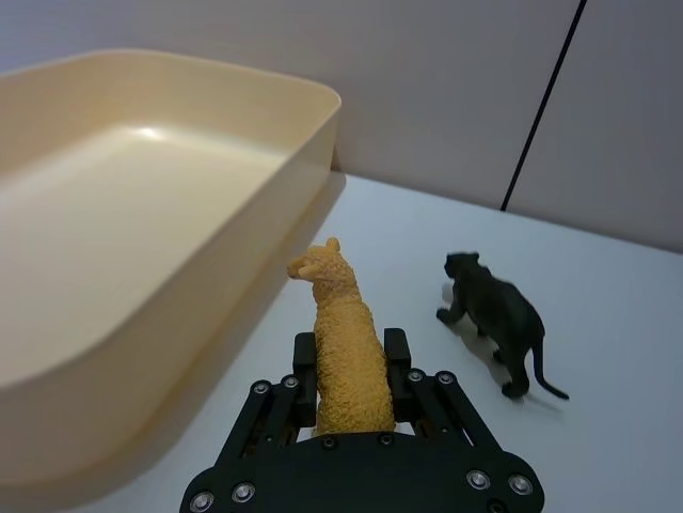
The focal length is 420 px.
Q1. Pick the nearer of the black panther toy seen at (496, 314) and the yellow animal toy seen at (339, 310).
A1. The yellow animal toy is closest.

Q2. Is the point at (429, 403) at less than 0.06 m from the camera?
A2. No

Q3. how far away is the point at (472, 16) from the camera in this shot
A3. I'd estimate 0.303 m.

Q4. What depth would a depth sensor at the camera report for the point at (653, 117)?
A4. It's about 0.303 m away.

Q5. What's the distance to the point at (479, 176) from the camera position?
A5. 0.379 m, roughly.

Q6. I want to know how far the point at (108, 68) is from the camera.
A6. Roughly 0.391 m.

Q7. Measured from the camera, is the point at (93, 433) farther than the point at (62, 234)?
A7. No

